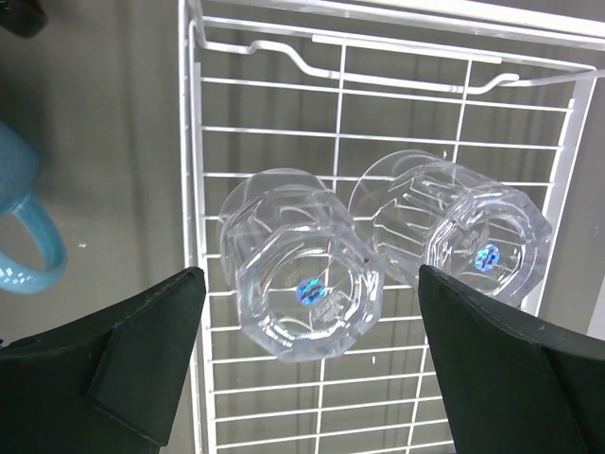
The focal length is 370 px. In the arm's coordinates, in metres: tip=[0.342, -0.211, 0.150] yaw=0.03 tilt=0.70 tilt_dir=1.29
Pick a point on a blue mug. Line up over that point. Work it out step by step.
Blue mug: at (20, 165)
Spot straight below the gripper: (306, 270)
Offset right in the picture ≈ -0.141 m
Offset up in the picture ≈ 0.043 m
Picture right, in the arm's axes = (cos(yaw), sin(yaw)) = (cos(0.03), sin(0.03)) = (1.000, 0.030)
Picture up, in the arm's axes = (-sin(yaw), cos(yaw)) = (-0.030, 1.000)
Move = offset right · picture right + offset up · picture up = -0.141 · (1.000, 0.030) + 0.043 · (-0.030, 1.000) = (-0.142, 0.039) m
Target = tip + move = (0.342, -0.211) + (-0.142, 0.039) = (0.200, -0.172) m
Distance to move = √((-0.142)² + 0.039²) = 0.147 m
Already lined up (within 0.02 m)? 0.147 ≥ 0.02, so no
